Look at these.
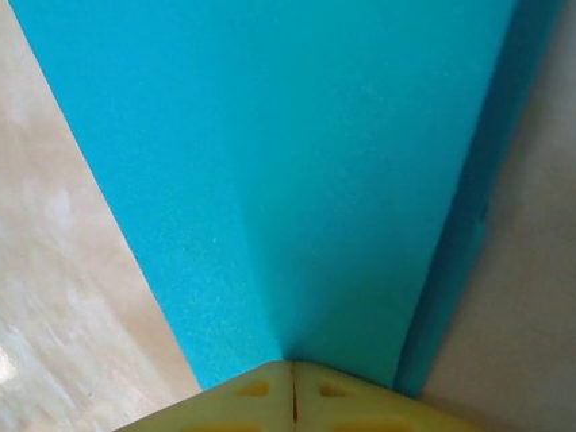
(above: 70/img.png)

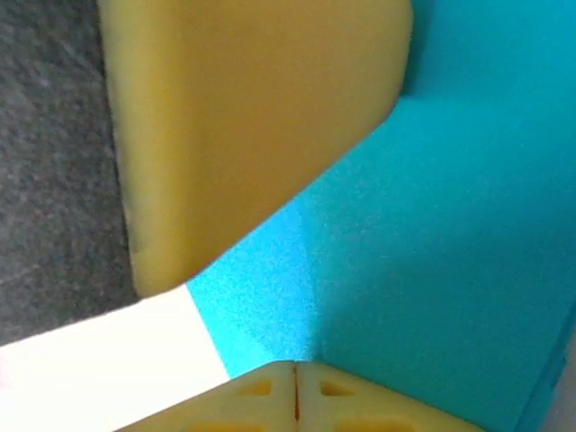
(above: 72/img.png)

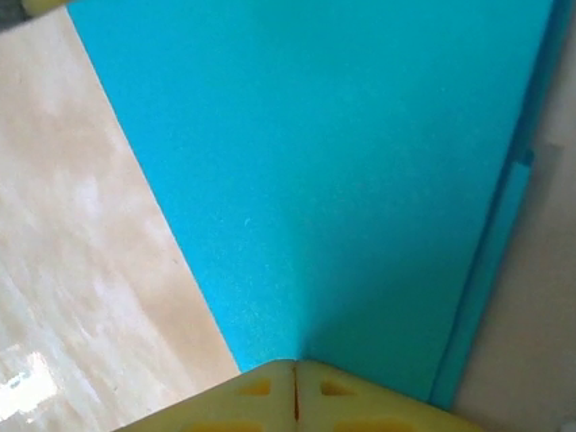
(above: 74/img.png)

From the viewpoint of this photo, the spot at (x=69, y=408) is 7.2 inches away.
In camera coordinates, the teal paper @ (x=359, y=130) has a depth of 2.7 inches.
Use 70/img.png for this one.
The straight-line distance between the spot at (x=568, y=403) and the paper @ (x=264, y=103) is 2.2 inches.
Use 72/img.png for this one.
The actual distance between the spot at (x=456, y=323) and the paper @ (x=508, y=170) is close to 0.9 inches.
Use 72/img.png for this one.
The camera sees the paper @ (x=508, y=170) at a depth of 2.3 inches.
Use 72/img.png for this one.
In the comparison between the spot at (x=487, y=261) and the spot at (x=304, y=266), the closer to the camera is the spot at (x=487, y=261).
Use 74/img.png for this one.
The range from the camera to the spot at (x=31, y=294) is 6.8 inches.
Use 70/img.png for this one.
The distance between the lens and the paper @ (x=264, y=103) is 2.9 inches.
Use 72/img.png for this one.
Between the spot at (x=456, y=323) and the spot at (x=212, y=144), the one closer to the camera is the spot at (x=212, y=144).
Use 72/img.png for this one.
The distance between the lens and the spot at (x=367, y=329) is 3.2 inches.
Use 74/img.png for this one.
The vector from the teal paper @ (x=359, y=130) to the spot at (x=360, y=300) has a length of 1.0 inches.
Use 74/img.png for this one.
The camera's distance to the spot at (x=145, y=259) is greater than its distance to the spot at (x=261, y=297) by 1.0 inches.
